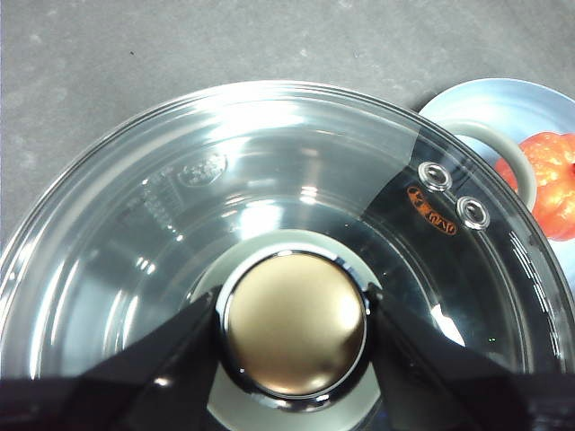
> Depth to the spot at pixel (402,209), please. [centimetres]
19.9
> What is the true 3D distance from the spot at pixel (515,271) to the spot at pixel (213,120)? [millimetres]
154
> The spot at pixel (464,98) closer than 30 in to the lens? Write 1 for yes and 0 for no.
1
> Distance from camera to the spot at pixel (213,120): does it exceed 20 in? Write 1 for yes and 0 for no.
0
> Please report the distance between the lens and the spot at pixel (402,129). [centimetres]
19.8
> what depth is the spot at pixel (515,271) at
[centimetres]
17.4
